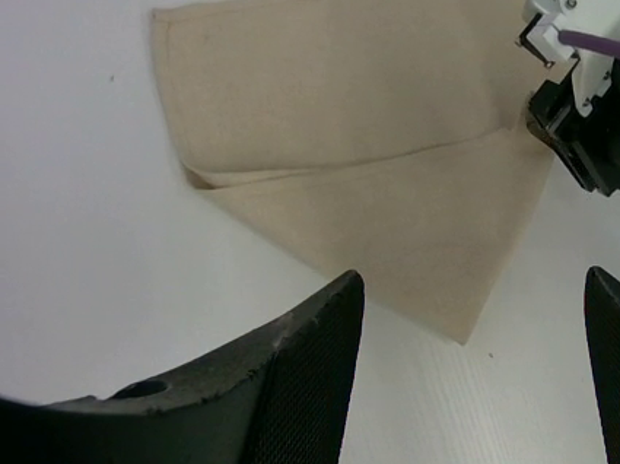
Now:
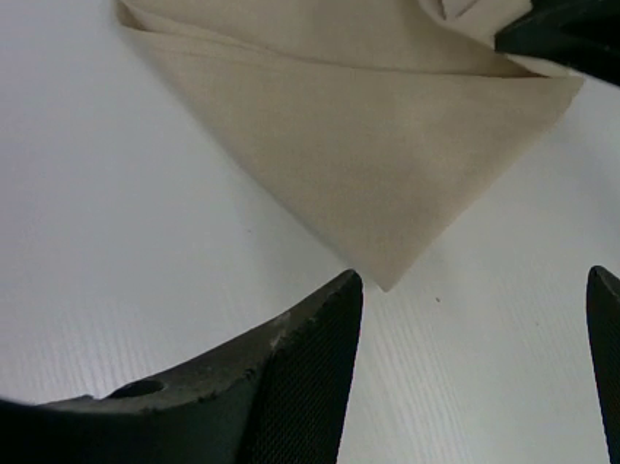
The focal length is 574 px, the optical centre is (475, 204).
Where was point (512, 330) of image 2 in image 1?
[559, 384]
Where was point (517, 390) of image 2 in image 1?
[563, 440]
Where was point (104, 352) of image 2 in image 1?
hidden
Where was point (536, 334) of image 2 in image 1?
[581, 389]
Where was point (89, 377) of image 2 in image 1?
hidden
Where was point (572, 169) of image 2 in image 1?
[617, 236]
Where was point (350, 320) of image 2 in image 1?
on the gripper
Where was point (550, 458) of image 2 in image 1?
out of view
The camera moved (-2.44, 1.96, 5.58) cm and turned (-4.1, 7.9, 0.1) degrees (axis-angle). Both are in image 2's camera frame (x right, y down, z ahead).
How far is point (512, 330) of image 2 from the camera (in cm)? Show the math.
In image 1: (559, 384)
Lens distortion: small
Corrected for the turn = (559, 384) rotated by (4.1, -7.9, -0.1) degrees = (479, 338)
Parallax in x = 479 − 512 = -33 px
Pixels from centre = 479 − 475 = 4 px
Depth = (focal length × move right − pixels from centre × move ahead) / parallax = (574 × (-2.44) − 4 × 5.58) / (-33) = (-1400.56 − 22.32) / (-33) = -1422.88 / (-33) = 43.1 cm
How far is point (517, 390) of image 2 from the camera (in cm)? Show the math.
In image 1: (563, 440)
Lens distortion: small
Corrected for the turn = (563, 440) rotated by (4.1, -7.9, -0.1) degrees = (482, 391)
Parallax in x = 482 − 517 = -35 px
Pixels from centre = 482 − 475 = 7 px
Depth = (focal length × move right − pixels from centre × move ahead) / parallax = (574 × (-2.44) − 7 × 5.58) / (-35) = (-1400.56 − 39.06) / (-35) = -1439.62 / (-35) = 41.1 cm
